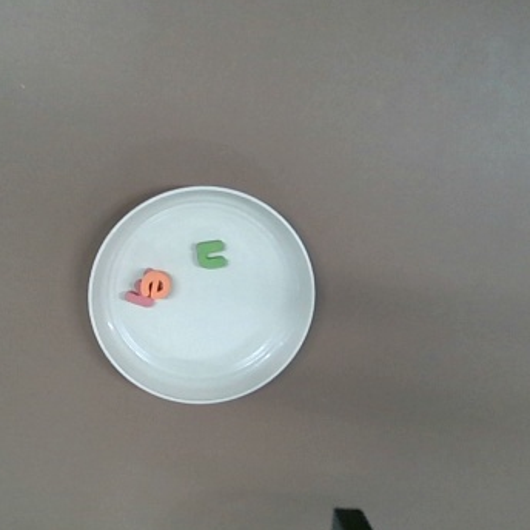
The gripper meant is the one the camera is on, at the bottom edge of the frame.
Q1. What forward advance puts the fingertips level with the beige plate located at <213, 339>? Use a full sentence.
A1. In the pointing direction, the distance still to close between the jaws and the beige plate located at <213, 339> is 39.2 cm.

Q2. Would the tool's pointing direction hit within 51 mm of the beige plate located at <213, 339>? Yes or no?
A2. yes

